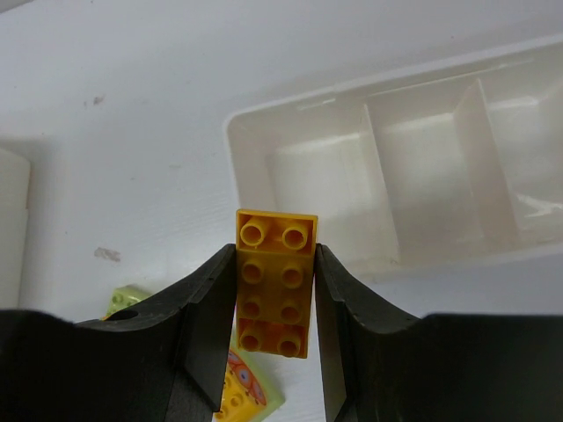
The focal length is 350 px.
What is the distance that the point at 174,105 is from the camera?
363 mm

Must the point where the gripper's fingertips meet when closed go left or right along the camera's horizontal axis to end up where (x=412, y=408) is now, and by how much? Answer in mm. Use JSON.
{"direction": "right", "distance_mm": 20}

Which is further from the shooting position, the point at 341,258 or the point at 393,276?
the point at 341,258

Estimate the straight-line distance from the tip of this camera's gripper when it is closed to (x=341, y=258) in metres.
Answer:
0.186

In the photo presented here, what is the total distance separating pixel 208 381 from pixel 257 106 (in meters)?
0.202

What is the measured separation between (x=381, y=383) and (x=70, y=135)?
0.425 m

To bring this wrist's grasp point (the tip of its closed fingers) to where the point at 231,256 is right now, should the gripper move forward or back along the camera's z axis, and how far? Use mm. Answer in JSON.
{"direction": "back", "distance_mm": 20}

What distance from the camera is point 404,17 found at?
340mm

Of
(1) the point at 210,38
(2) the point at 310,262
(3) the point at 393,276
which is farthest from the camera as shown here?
(1) the point at 210,38

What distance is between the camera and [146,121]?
1.199 feet

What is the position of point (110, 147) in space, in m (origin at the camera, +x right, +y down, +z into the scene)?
(-0.192, -0.066, 0.368)

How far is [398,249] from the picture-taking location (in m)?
0.256

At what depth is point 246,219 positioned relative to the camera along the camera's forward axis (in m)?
0.139

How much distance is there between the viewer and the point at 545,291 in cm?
30.1

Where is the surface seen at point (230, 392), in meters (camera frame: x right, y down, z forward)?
(-0.046, 0.147, 0.273)

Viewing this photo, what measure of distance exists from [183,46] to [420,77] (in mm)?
254

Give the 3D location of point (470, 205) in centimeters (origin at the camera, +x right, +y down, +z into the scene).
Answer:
(16.5, -0.3, 31.4)

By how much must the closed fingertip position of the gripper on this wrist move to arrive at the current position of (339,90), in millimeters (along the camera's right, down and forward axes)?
(42, -103, 98)

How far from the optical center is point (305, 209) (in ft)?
1.094

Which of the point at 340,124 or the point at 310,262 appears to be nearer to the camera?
the point at 310,262

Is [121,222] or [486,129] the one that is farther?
[121,222]

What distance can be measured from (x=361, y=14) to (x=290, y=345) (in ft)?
1.087

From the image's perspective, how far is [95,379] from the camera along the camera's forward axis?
0.047 meters

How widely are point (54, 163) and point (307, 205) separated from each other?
0.282 m

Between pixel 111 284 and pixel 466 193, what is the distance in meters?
0.361

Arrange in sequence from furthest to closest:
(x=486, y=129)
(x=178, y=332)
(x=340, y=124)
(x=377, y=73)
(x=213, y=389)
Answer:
(x=377, y=73)
(x=340, y=124)
(x=486, y=129)
(x=213, y=389)
(x=178, y=332)

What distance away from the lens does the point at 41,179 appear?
375 millimetres
